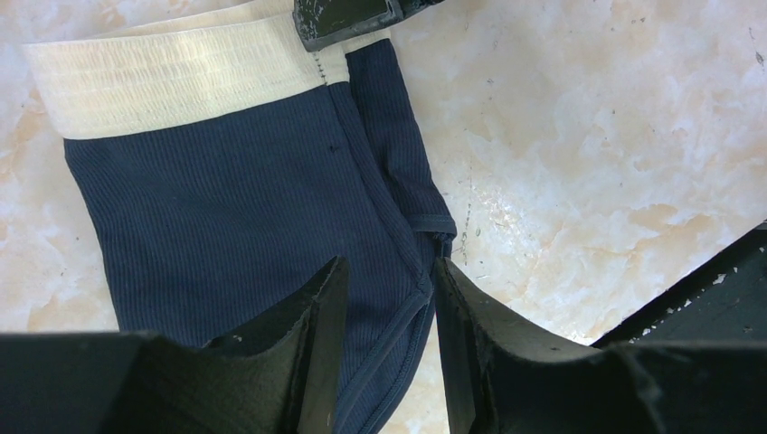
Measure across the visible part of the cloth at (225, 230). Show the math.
True span ≈ 15.6 cm
Edge pixels: (106, 271), (427, 161)
Apparent span = √((427 − 106)² + (271 − 161)²) = 339 px
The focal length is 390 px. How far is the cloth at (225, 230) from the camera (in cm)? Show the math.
Depth = focal length × true span ÷ apparent span = 390 × 15.6 ÷ 339 = 17.9 cm
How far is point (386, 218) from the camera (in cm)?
18.6
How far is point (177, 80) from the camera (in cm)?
16.2
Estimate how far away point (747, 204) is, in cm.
22.7
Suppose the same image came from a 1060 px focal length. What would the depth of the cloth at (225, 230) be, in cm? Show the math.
Depth = focal length × true span ÷ apparent span = 1060 × 15.6 ÷ 339 = 48.8 cm
